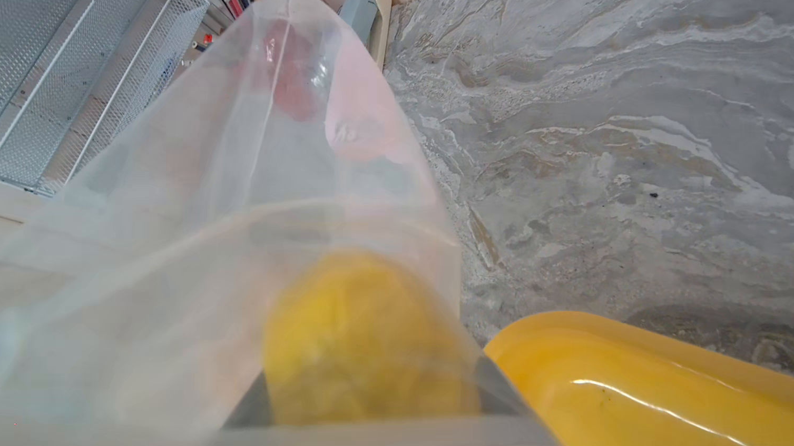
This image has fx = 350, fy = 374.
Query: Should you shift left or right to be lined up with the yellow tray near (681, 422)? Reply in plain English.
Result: To line up with the yellow tray near (681, 422), the gripper must shift right.
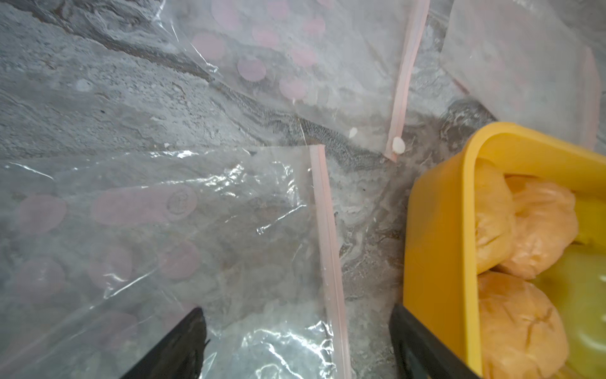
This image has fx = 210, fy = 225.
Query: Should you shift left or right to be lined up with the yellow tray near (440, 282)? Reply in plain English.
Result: To line up with the yellow tray near (440, 282), the gripper must shift right.
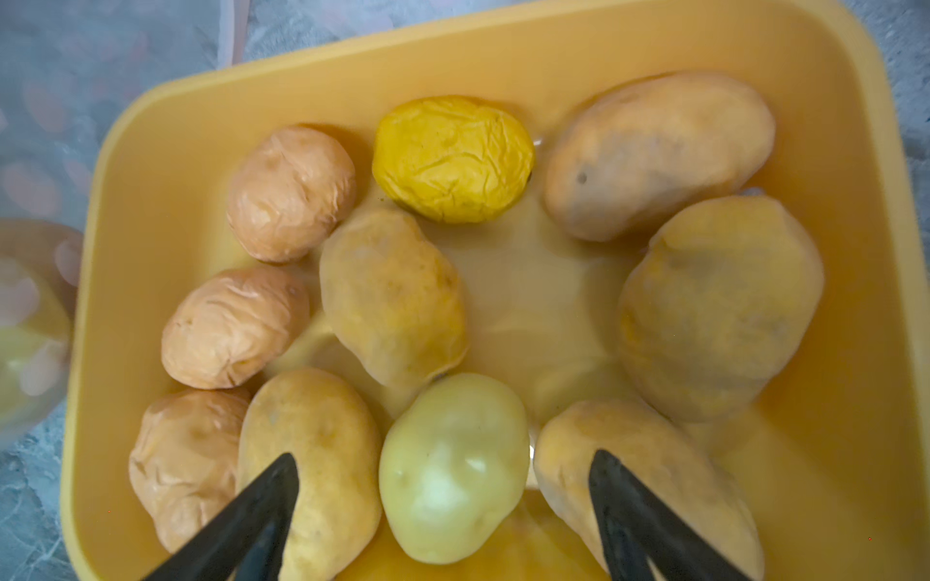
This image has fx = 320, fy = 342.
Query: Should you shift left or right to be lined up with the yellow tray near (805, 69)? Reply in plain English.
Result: To line up with the yellow tray near (805, 69), the gripper must shift right.
